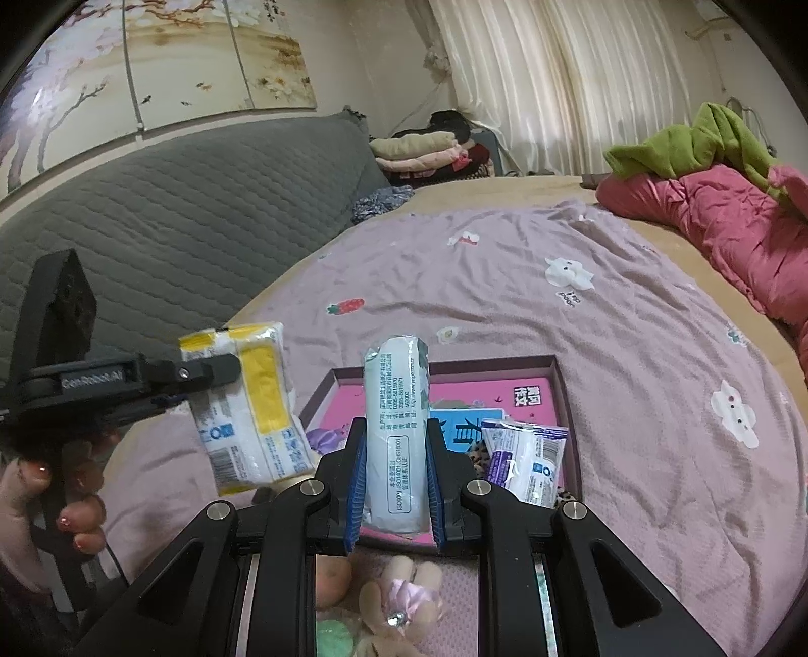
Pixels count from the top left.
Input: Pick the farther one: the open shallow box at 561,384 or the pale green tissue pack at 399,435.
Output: the open shallow box
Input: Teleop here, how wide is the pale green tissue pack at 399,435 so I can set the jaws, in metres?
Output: around 0.021 m
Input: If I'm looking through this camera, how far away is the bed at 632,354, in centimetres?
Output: around 32.0 cm
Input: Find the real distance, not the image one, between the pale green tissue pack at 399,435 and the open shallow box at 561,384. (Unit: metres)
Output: around 0.266 m
